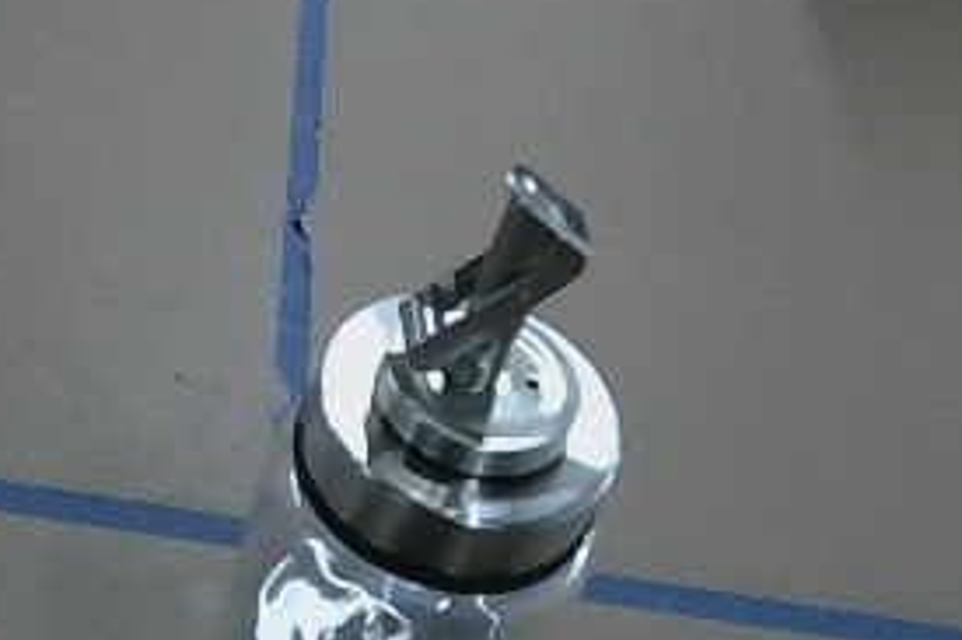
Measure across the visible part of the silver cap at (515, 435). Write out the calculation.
Physical size ≈ 4.8 cm
Opposite edges: (392, 298), (591, 519)
Size in the image = √((591 − 392)² + (519 − 298)²) = 297 px
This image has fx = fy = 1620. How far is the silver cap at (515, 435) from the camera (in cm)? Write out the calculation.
Depth = focal length × physical size ÷ size in the image = 1620 × 4.8 ÷ 297 = 26.2 cm
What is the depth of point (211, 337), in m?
0.484
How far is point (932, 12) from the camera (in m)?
0.687
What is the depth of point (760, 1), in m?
0.664
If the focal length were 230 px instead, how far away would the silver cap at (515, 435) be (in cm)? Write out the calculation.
Depth = focal length × physical size ÷ size in the image = 230 × 4.8 ÷ 297 = 3.7 cm
